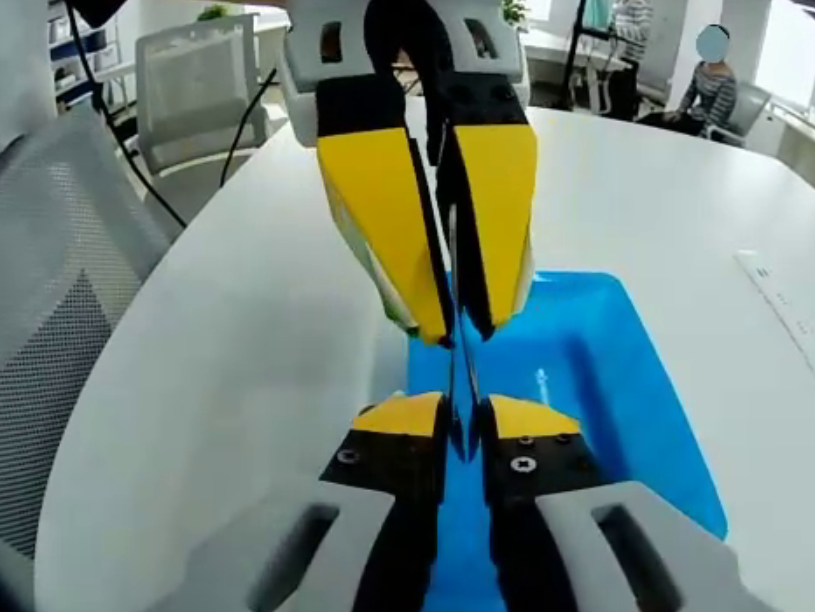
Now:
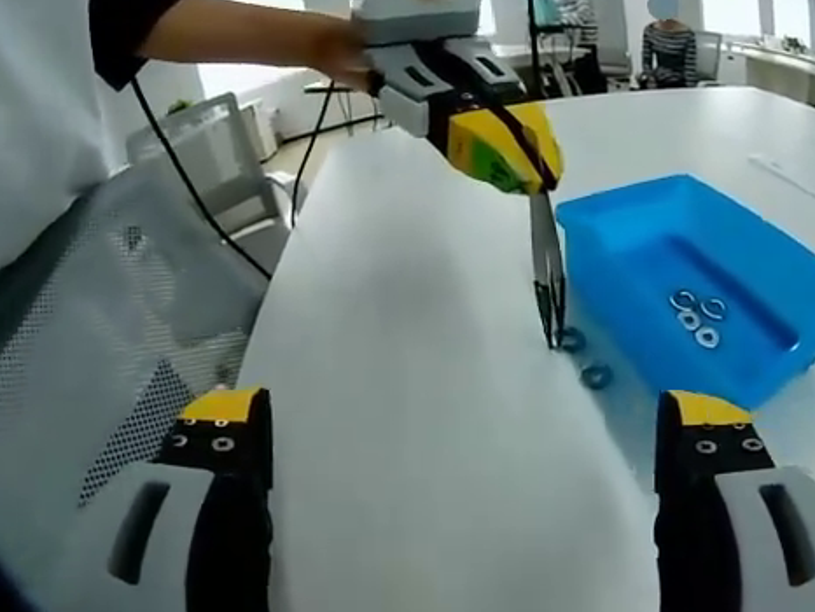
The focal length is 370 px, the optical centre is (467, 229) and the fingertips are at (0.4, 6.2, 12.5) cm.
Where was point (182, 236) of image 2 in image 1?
[106, 184]
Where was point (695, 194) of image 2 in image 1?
[611, 306]
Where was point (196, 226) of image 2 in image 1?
[121, 175]
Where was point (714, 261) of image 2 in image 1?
[602, 389]
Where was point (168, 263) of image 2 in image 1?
[92, 202]
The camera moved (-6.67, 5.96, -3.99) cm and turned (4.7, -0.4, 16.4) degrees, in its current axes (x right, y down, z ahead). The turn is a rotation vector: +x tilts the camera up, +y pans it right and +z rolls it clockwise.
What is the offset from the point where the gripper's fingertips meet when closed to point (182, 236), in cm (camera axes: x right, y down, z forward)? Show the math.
In image 1: (106, 184)
Lens distortion: too large to triangulate
Depth by eye ≈ 23.3 cm
Right of the camera ≈ -23.0 cm
Down from the camera ≈ 0.6 cm
Offset = (right, down, depth) - fingertips = (-23.0, 0.6, 23.3) - (0.4, 6.2, 12.5) = (-23.4, -5.6, 10.8) cm
Would closing now pinch that exact spot? no
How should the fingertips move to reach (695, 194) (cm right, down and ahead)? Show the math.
In image 1: (611, 306)
Lens distortion: significant, but it mostly cancels in the depth
With the camera's turn undone = (611, 306) rotated by (-4.7, 0.4, -16.4) degrees = (637, 293)
Parallax in y = 293 - 194 = 99 px
Pixels from centre = 293 - 229 = 64 px
Depth = (focal length · move down - pixels from centre · move ahead) / parallax = (370 · 5.96 - 64 · (-3.99)) / 99 = (2205.2 - (-255.36)) / 99 = 2460.56 / 99 = 24.9 cm
Right of the camera ≈ 17.8 cm
Down from the camera ≈ -2.7 cm
Offset = (right, down, depth) - fingertips = (17.8, -2.7, 24.9) - (0.4, 6.2, 12.5) = (17.4, -8.9, 12.4) cm
Would closing now pinch that exact spot? no
